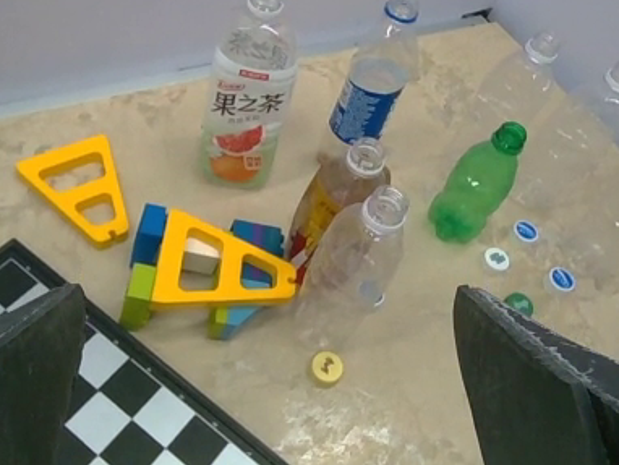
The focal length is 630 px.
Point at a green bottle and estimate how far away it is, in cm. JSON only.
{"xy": [480, 182], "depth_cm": 62.5}
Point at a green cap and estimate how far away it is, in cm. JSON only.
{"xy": [509, 138], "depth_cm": 59.6}
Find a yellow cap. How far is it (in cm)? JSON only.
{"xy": [326, 365], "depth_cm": 57.0}
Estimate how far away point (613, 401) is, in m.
0.08
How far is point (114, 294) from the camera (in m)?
0.58
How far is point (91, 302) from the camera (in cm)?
54.6
